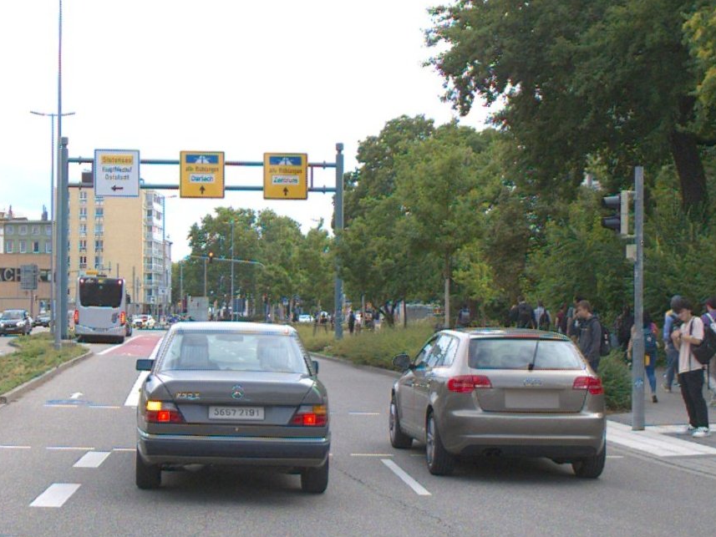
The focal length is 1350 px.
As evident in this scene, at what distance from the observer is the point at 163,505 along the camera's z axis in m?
10.4

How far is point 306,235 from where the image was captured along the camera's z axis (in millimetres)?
59923

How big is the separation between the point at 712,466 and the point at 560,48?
25.8 meters

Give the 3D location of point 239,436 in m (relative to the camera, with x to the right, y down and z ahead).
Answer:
(-0.93, 1.25, 10.49)

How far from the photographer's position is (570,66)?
4129cm

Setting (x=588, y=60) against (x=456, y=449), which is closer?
(x=456, y=449)

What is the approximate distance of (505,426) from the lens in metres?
12.7

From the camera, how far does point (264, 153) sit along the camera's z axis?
5255cm

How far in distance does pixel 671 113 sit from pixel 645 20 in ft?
8.55

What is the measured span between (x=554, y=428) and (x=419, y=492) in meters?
1.50

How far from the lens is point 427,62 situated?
4389cm

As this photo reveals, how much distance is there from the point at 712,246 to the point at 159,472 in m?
25.3

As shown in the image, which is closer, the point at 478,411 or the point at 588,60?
the point at 478,411

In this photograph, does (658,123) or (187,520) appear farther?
(658,123)

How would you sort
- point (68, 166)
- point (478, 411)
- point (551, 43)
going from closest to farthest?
point (478, 411) < point (551, 43) < point (68, 166)

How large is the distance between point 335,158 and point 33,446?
128 ft

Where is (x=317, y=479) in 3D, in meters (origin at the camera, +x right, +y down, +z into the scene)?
(-0.34, 1.70, 11.36)

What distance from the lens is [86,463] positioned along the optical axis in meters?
13.1

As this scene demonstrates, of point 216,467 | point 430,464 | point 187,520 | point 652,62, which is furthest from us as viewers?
point 652,62

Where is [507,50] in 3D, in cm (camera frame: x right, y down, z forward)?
(433, -606, 4004)

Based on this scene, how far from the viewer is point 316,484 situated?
11352mm

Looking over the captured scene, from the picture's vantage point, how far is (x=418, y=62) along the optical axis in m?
44.0

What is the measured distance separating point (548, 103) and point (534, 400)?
100 ft
